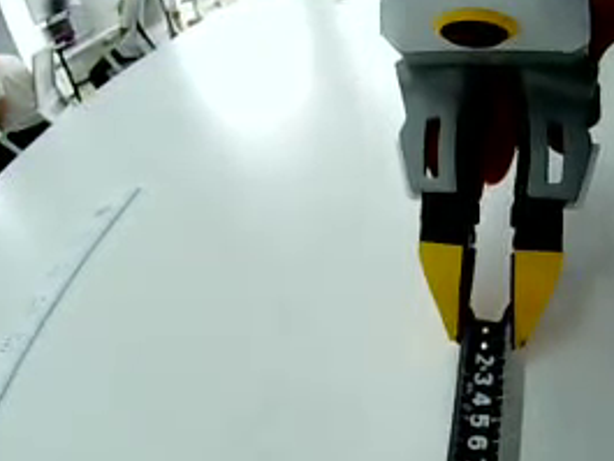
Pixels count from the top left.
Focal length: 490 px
Q1. Depth reading at point (230, 332)?
A1. About 288 mm.

Q2. What distance separates point (429, 156) from the camera?
A2. About 218 mm.

Q3. How far off is point (235, 68) from point (605, 24)?
A3. About 700 mm.

Q4. Tell me the distance from the viewpoint to point (605, 24).
A4. About 177 mm.

Q5. What's the z-distance of point (235, 68) from the camera?
A5. About 805 mm.

Q6. Estimate how far from the lens point (142, 5) is.
A6. About 3383 mm.

